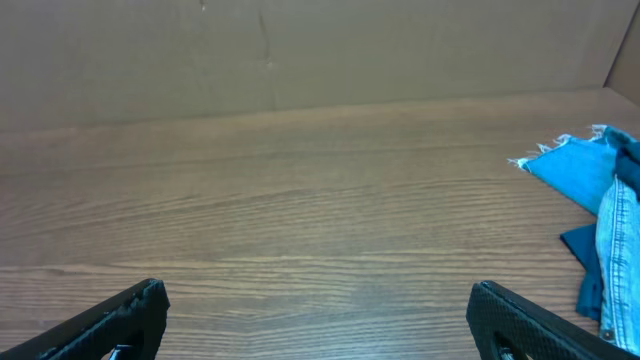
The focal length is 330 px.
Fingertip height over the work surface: 23.1 cm
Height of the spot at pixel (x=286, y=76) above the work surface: 7.1 cm
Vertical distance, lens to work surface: 31.8 cm
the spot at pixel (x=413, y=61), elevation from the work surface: 8.0 cm
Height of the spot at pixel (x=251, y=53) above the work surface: 12.0 cm
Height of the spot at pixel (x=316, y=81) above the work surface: 5.5 cm
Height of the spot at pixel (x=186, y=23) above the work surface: 18.3 cm
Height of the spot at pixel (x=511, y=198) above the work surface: 0.0 cm
